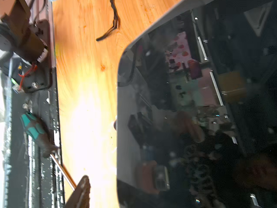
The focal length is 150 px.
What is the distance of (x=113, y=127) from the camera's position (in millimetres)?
297

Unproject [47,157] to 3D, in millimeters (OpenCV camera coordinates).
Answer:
(-185, 100, 273)

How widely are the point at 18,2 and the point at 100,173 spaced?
0.332 meters

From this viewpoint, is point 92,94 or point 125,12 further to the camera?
point 125,12

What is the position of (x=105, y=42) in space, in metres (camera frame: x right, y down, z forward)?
(-0.085, -0.144, 0.353)

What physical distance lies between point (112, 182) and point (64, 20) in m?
0.402

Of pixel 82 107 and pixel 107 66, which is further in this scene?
pixel 107 66

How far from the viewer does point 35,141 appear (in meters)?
0.269

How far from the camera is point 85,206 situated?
0.080 metres

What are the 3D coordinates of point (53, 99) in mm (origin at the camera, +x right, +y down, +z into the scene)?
(-201, -10, 318)

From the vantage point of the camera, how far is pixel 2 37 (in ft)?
0.762

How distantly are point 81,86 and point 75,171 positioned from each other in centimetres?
16.9

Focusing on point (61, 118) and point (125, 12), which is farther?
point (125, 12)

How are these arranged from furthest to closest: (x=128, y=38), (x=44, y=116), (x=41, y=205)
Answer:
(x=128, y=38), (x=44, y=116), (x=41, y=205)

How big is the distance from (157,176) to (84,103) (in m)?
0.226

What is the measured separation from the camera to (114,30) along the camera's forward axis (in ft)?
1.184

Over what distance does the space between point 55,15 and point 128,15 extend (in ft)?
0.700

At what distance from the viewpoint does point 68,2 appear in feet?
1.300

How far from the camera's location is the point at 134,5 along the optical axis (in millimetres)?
380

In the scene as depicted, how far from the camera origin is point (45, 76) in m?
0.326

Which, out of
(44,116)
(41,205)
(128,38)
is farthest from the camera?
(128,38)

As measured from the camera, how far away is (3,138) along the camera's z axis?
292mm

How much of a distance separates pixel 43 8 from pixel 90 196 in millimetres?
486
